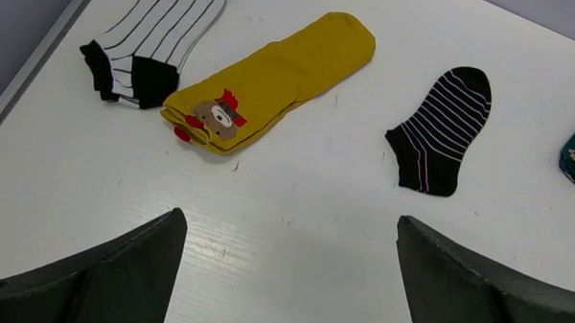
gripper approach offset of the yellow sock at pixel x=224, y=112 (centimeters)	22
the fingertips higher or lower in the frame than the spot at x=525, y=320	higher
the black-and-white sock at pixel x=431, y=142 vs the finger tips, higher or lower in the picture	higher
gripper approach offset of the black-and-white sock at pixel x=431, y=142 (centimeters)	24
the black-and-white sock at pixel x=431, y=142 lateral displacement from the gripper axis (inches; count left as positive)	-6
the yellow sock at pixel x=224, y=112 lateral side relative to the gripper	left
